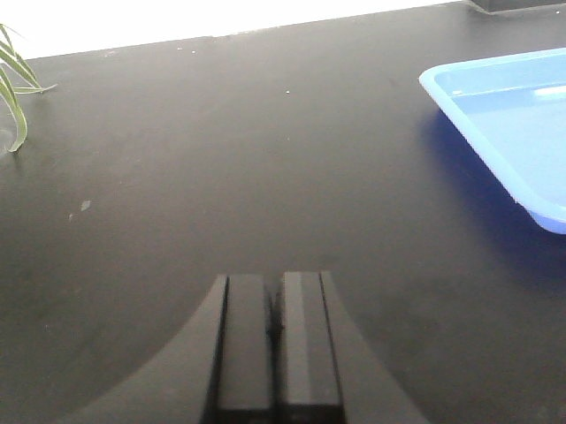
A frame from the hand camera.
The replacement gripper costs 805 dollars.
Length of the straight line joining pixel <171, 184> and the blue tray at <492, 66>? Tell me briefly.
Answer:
Estimated: 0.343 m.
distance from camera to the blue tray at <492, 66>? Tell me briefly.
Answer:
Depth: 0.449 m.
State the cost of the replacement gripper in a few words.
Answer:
805 dollars
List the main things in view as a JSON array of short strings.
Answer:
["tray", "table", "plant leaves", "gripper"]
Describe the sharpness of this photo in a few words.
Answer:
Slightly soft and grainy
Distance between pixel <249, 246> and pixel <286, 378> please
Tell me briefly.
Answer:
approx 0.241 m
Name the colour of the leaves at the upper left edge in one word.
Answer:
Green
